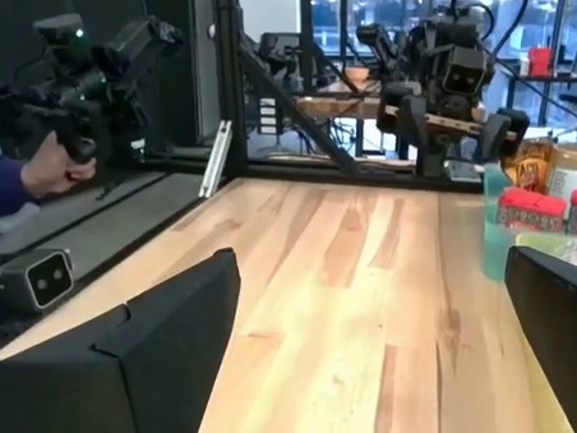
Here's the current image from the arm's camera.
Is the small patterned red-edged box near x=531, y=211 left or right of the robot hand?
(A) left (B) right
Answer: (B) right
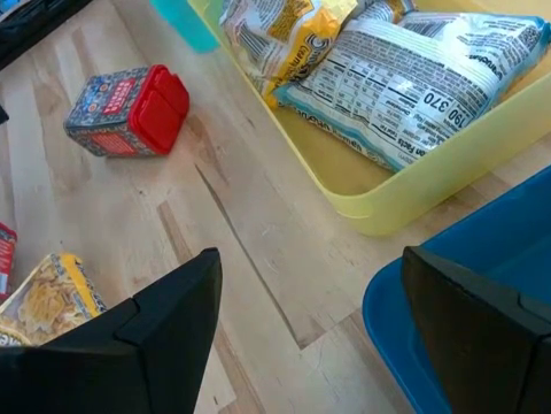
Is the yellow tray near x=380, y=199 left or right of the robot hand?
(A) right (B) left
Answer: (A) right
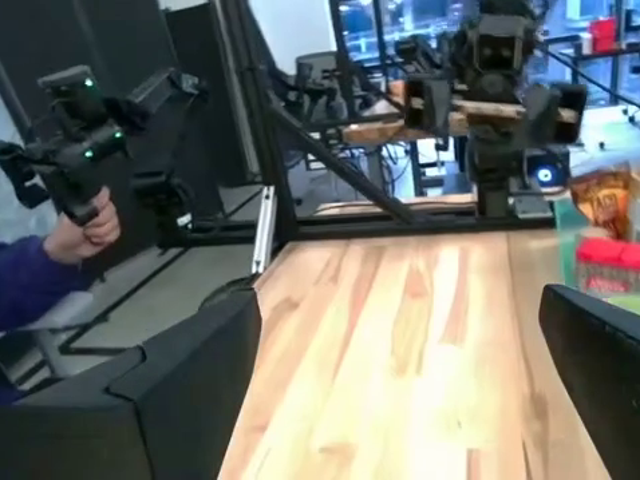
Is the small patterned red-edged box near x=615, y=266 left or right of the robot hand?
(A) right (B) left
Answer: (A) right
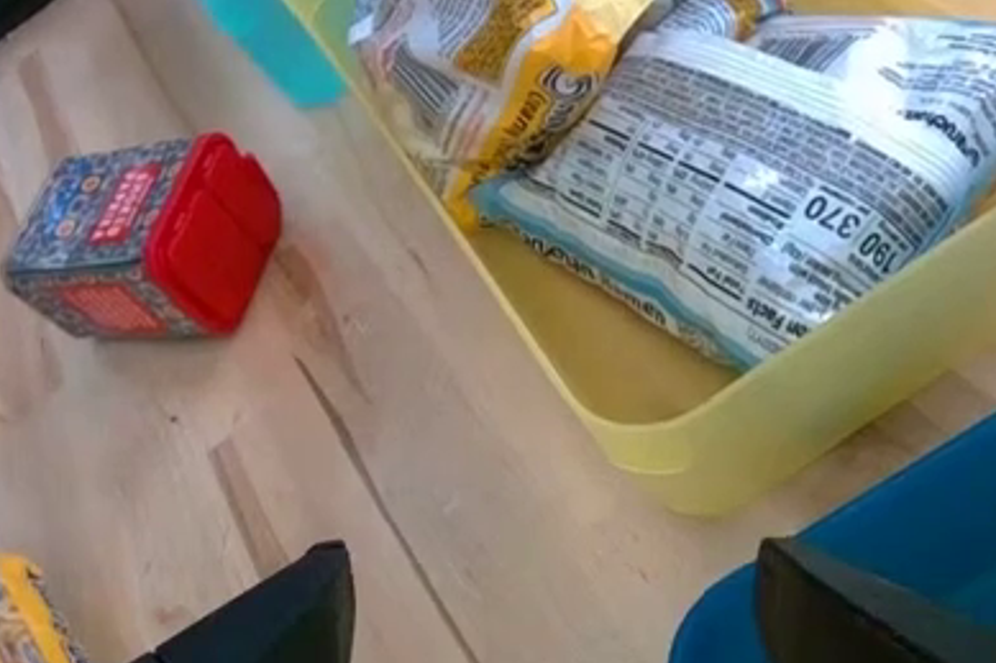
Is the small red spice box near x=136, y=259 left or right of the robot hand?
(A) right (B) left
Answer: (B) left
